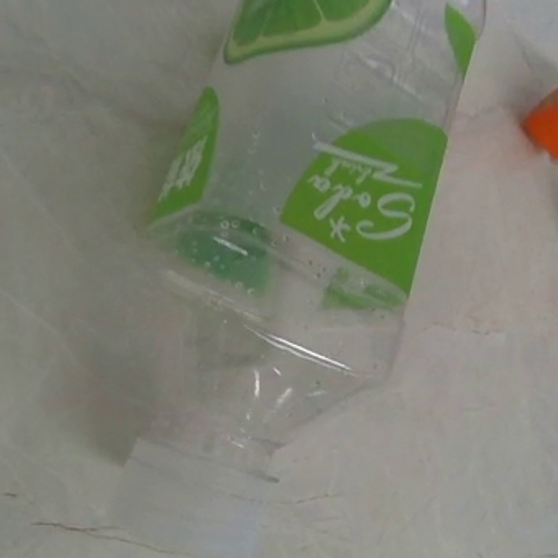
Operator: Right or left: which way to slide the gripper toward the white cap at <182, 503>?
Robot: left
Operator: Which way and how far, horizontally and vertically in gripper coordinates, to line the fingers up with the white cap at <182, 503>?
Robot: left: 0.6 inches, down: 1.1 inches
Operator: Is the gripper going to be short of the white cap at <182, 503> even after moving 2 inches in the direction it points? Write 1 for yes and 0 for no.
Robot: 0
